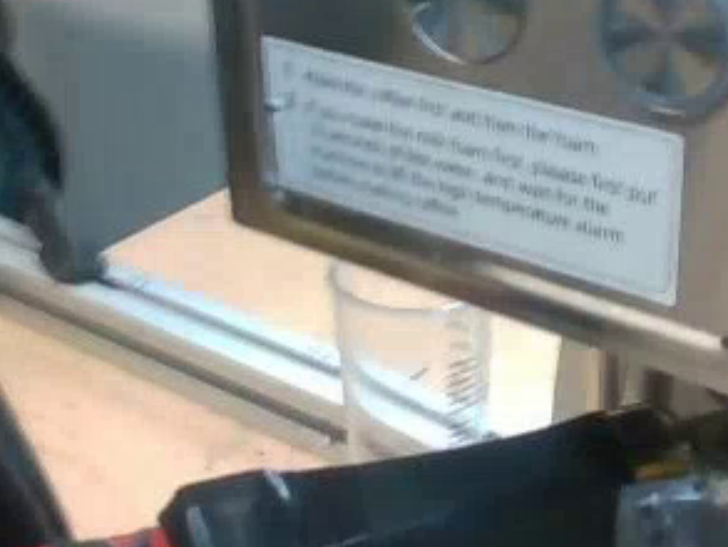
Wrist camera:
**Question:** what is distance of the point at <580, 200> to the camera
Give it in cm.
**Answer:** 20.5 centimeters

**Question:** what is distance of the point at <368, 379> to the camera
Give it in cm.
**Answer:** 47.4 centimeters

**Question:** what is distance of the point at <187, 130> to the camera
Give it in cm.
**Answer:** 143.6 centimeters

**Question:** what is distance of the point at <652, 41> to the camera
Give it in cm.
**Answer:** 18.7 centimeters

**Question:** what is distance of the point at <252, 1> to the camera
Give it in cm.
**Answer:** 22.7 centimeters

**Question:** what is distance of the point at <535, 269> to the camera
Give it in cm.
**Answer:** 21.5 centimeters

